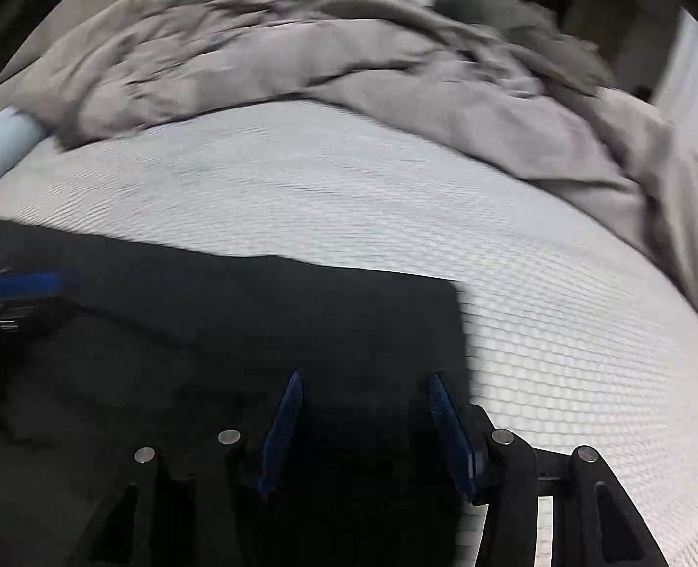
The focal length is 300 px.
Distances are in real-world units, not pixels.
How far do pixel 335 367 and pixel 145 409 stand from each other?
10.2 centimetres

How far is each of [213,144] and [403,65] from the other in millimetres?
326

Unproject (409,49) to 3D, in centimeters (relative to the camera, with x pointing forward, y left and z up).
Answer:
(39.2, -9.4, 39.8)

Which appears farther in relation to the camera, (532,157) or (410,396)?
(532,157)

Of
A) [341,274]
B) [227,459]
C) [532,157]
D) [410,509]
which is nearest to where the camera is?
[227,459]

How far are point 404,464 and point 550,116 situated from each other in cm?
48.5

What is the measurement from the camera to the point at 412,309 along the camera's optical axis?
6.64 inches

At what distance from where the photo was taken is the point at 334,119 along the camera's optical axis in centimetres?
38.9

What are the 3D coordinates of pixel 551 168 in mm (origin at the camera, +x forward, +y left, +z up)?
(329, -278, 167)

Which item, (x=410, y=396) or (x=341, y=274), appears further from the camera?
(x=341, y=274)

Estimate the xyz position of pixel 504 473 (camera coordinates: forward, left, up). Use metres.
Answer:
(0.056, -0.038, -0.046)

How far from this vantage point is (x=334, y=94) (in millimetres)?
414

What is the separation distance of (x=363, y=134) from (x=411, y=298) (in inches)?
10.96

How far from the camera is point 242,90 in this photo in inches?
15.39

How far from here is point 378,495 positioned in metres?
0.104

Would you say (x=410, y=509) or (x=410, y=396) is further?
(x=410, y=396)

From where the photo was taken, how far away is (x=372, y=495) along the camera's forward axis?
10.4 centimetres

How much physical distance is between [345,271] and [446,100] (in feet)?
1.136

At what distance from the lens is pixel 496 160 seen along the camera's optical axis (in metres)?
0.353

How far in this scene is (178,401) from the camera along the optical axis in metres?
0.123

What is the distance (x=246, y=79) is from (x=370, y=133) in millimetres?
235

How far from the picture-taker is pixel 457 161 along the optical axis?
1.138 feet

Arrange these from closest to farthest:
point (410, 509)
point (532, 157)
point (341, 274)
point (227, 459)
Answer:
point (227, 459) < point (410, 509) < point (341, 274) < point (532, 157)
